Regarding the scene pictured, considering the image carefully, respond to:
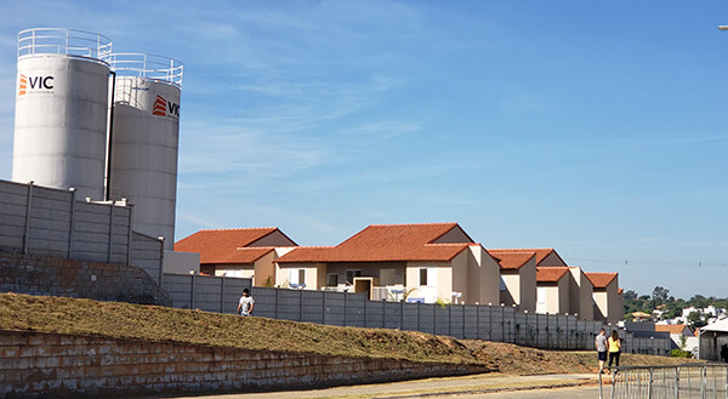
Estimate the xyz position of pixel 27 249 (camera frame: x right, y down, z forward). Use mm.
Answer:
(-10547, 1558, 27891)

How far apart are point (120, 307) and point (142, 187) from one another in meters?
18.7

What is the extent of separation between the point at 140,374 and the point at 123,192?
2180 cm

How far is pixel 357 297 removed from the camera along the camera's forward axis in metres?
40.4

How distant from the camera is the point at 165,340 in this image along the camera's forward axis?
2347cm

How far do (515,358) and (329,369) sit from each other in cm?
1634

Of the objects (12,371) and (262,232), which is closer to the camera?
(12,371)

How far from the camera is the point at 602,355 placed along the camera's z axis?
100ft

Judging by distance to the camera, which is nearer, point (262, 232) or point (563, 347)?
point (563, 347)

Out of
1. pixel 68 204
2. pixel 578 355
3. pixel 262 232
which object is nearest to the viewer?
pixel 68 204

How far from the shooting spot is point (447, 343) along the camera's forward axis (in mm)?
38875

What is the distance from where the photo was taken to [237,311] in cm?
3503

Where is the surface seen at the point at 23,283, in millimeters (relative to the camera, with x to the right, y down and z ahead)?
(-10476, 2577, 27406)

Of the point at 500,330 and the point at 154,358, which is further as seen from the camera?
the point at 500,330

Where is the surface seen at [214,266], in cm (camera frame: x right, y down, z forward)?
(-1110, 494, 6594)

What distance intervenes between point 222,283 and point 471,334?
59.2ft

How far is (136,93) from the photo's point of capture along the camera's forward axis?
4359 centimetres

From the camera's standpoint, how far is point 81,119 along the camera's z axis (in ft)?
128

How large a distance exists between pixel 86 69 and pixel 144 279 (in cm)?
1287

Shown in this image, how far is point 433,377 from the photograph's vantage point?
33469mm

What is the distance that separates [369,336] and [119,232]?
10108mm

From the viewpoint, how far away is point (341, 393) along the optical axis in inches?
992

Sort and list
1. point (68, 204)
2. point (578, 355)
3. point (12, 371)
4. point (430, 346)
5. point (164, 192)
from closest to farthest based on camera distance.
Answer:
point (12, 371), point (68, 204), point (430, 346), point (164, 192), point (578, 355)
